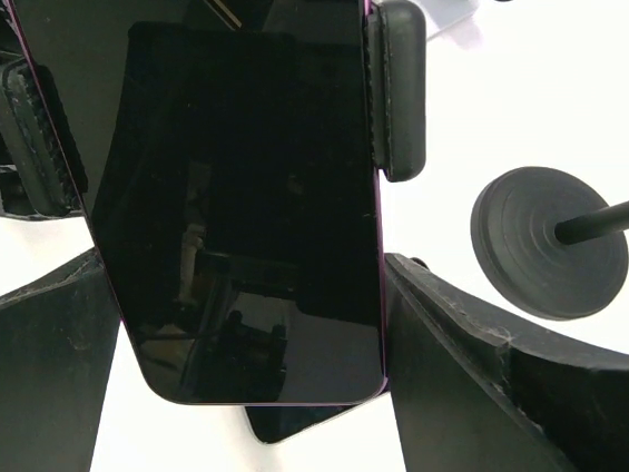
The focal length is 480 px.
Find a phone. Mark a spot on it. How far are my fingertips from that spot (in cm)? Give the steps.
Where the fingertips would meet: at (249, 261), depth ≈ 14.9 cm
Phone: at (190, 32), depth ≈ 9.1 cm
Forward = object depth − fingertip depth = 9.1 − 14.9 = -5.8 cm
Right of the fingertips ≈ -1.0 cm
Down from the fingertips ≈ -5.0 cm
Distance = √(forward² + right² + down²) = √((-5.8)² + (-1.0)² + (-5.0)²) = 7.7 cm
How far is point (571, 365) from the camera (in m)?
0.061
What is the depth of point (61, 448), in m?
0.102
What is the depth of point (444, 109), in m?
0.378
